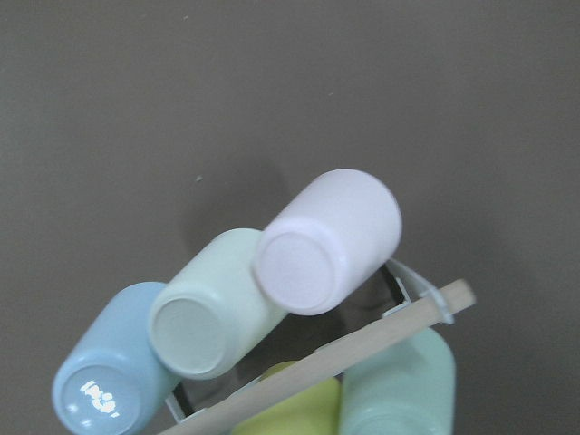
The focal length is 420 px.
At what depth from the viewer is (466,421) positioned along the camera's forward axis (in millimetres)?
374

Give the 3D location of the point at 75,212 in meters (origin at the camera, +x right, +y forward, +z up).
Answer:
(-0.199, 0.391, 0.007)

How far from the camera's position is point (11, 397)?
0.396 metres

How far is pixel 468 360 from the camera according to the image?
1.227ft

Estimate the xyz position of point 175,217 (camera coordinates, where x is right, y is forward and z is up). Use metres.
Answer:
(-0.105, 0.386, 0.003)

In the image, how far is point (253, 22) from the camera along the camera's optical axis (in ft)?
1.250

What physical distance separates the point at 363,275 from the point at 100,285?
0.257 meters

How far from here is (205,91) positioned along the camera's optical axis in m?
0.384

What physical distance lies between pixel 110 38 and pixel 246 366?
0.326 m

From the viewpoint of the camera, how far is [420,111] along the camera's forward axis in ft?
1.230

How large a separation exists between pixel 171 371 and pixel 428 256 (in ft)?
0.768

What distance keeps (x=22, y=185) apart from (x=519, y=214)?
17.88 inches

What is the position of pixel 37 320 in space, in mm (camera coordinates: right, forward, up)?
(-237, 394, -94)

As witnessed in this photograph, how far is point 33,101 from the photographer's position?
0.391 meters

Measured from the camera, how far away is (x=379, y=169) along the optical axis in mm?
377

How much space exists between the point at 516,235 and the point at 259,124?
248 mm

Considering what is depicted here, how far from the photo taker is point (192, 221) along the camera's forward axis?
386 mm

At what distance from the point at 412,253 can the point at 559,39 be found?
229 mm
